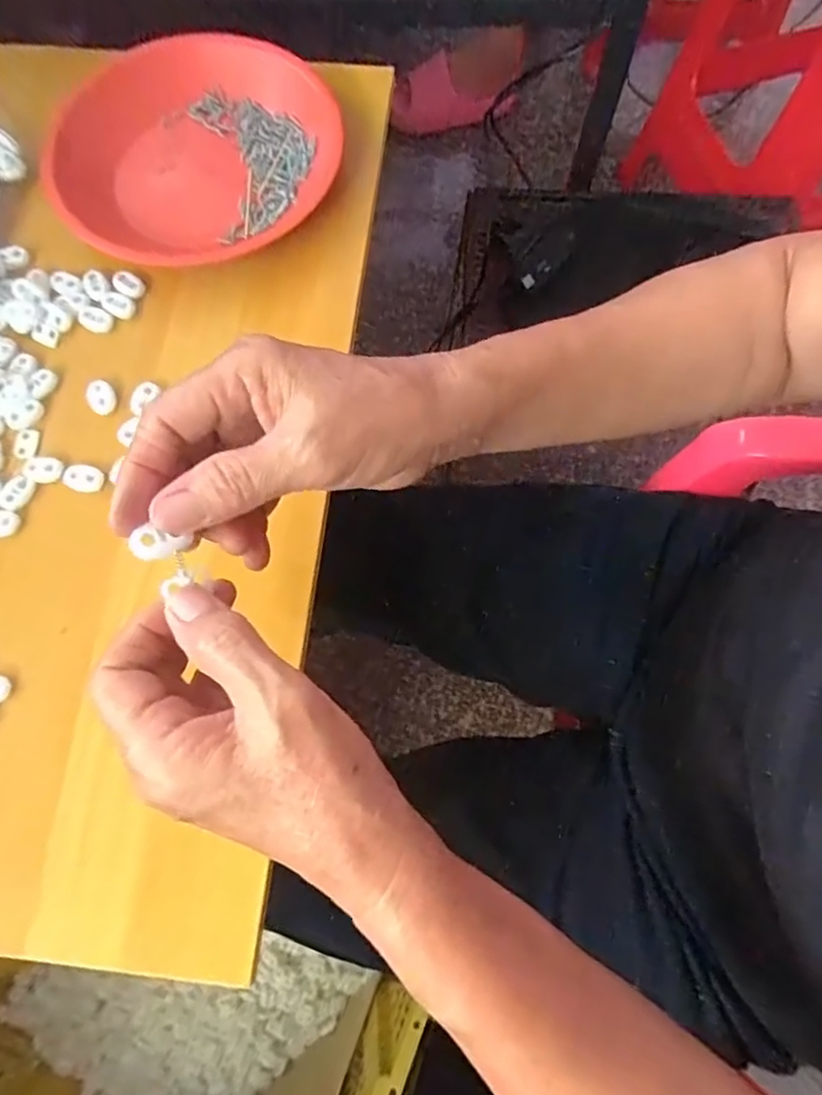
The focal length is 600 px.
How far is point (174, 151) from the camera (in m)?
0.403
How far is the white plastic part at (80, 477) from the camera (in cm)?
35.4
